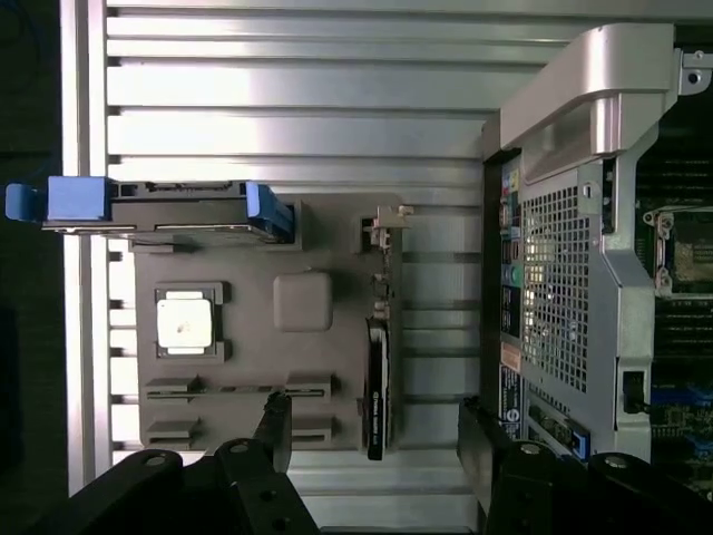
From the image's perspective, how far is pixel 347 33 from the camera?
0.359 metres

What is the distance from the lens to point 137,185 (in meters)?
0.207

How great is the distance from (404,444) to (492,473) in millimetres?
280

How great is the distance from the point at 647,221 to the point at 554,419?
19.0 centimetres

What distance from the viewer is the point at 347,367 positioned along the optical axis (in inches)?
14.29

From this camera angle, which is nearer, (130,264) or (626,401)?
(626,401)

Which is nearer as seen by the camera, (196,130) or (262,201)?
(262,201)

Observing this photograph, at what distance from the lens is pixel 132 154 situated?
361mm

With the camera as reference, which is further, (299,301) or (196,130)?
(196,130)

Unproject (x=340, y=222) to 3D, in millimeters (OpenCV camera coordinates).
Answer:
(-12, -41, 357)

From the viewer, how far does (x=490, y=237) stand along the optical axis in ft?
1.143

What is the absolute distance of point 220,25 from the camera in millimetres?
358

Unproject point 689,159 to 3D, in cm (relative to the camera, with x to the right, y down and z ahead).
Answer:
(26.7, -9.0, 34.6)

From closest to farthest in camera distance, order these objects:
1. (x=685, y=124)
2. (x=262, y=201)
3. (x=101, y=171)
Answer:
1. (x=262, y=201)
2. (x=685, y=124)
3. (x=101, y=171)

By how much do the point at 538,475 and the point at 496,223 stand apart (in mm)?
279

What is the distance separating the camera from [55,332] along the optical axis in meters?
1.261

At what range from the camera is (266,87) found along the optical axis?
1.181 feet

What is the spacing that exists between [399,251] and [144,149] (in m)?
0.226

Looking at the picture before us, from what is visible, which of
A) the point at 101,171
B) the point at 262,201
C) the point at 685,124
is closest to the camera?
the point at 262,201

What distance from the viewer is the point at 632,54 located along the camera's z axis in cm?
19.6

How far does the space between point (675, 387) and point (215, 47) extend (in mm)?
468

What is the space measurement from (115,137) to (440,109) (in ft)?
0.887

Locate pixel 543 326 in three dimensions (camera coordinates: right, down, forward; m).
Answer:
(0.119, 0.034, 0.278)
